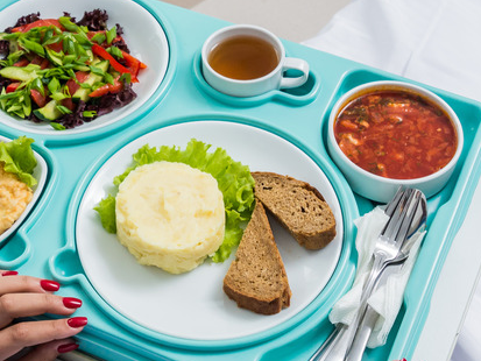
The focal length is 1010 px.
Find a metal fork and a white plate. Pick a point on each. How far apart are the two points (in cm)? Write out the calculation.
Metal fork: at (369, 321), depth ≈ 78.4 cm
White plate: at (202, 284), depth ≈ 83.6 cm
Gap in the image plane ≈ 13.0 cm
Depth gap = 83.6 - 78.4 = 5.2 cm
Straight-line distance = sqrt(gap in the image plane^2 + depth gap^2) = sqrt(13.0^2 + 5.2^2) = 14.0 cm
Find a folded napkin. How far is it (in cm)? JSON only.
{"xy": [387, 281], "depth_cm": 79.0}
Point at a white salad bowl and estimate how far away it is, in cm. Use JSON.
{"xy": [75, 6], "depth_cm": 101.2}
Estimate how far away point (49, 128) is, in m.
0.922
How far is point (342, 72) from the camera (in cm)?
92.8
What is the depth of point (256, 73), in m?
0.934
